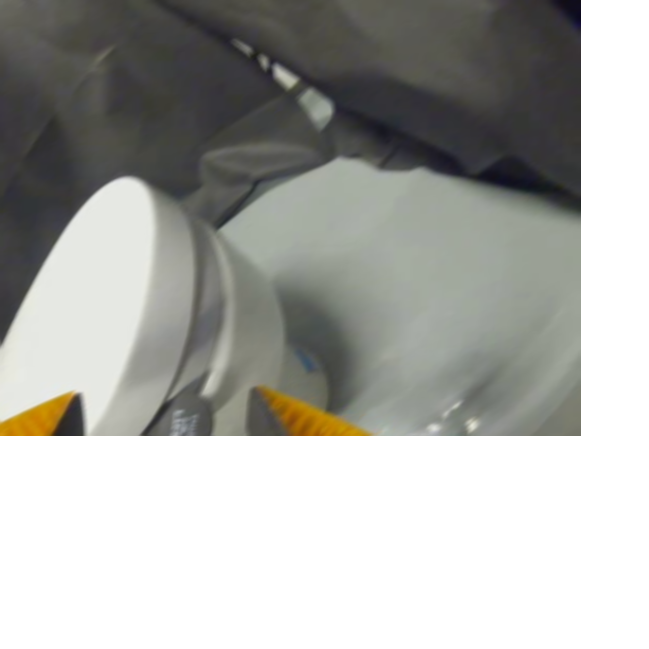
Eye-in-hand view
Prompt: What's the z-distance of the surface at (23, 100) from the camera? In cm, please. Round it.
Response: About 65 centimetres.

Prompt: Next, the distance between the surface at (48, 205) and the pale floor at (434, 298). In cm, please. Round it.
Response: About 100 centimetres.

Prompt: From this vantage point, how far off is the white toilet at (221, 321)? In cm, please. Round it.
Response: About 24 centimetres.

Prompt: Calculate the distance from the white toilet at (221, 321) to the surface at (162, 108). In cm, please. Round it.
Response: About 84 centimetres.

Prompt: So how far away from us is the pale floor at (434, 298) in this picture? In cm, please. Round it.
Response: About 52 centimetres.

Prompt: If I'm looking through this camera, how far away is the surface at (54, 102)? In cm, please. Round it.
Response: About 72 centimetres.

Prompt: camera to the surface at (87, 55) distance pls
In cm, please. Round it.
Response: About 69 centimetres.

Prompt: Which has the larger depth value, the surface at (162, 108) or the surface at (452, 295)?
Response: The surface at (162, 108).

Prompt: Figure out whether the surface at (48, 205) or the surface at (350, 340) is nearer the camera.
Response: The surface at (350, 340).

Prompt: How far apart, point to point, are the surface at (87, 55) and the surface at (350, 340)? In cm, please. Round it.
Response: About 97 centimetres.

